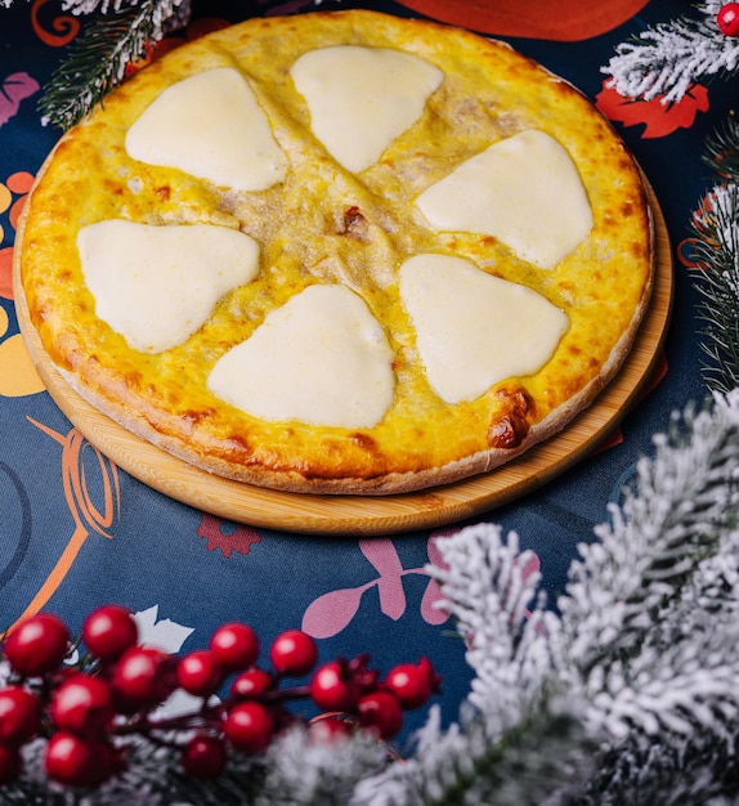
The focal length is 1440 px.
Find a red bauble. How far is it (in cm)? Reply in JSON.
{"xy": [77, 760], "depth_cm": 43.0}
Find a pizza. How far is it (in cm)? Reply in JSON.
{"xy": [340, 253], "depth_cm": 71.5}
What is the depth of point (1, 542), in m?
0.664
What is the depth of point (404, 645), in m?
0.648
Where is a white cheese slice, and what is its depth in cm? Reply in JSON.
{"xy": [312, 363], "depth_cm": 66.5}
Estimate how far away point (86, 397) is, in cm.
66.6
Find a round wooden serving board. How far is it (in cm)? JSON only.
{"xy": [374, 509], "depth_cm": 66.0}
